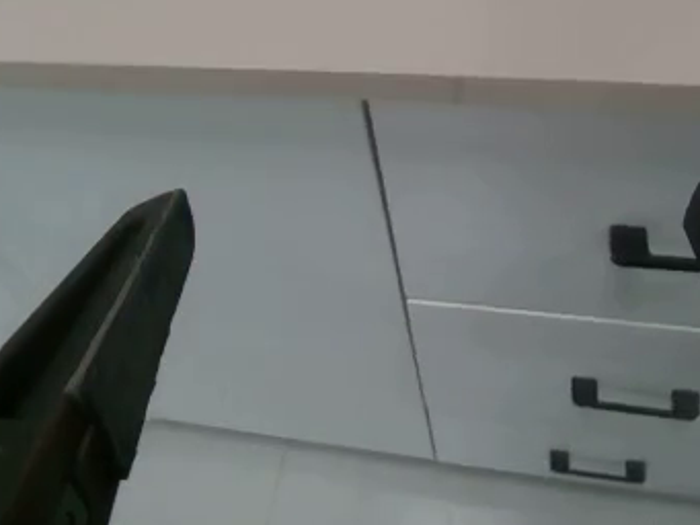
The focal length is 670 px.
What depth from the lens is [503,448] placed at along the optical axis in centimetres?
71.7

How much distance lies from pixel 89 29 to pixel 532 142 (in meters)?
0.22

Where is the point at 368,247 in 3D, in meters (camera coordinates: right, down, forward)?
(0.012, -0.010, 0.416)

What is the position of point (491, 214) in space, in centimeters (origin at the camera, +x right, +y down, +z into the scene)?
(7.8, -2.7, 36.3)

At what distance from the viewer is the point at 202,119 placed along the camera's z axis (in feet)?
1.10

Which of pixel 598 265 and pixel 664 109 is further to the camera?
pixel 598 265

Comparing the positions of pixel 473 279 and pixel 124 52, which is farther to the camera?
pixel 473 279

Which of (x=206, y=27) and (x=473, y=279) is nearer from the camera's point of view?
(x=206, y=27)

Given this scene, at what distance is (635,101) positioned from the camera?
259 millimetres

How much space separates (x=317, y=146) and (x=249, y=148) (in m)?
0.04

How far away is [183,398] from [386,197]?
19.66 inches

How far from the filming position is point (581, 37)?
0.868 ft

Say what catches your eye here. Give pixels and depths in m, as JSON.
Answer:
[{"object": "drawer handles", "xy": [629, 247], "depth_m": 0.349}]

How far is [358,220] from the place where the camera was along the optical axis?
0.39 meters

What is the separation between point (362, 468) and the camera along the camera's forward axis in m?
0.93

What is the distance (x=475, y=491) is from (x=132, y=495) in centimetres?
47.6

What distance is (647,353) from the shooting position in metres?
0.47

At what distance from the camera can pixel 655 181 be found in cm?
31.5
